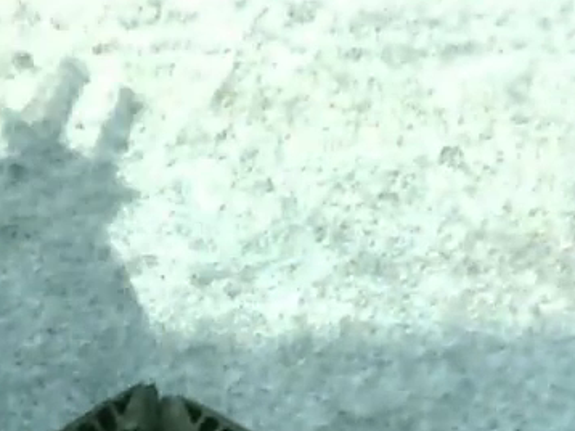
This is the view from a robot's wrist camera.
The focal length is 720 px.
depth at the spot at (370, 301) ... 14 centimeters
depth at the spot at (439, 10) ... 15 centimeters
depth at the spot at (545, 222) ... 15 centimeters
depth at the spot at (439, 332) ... 14 centimeters
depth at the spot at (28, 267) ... 13 centimeters
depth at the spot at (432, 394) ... 14 centimeters
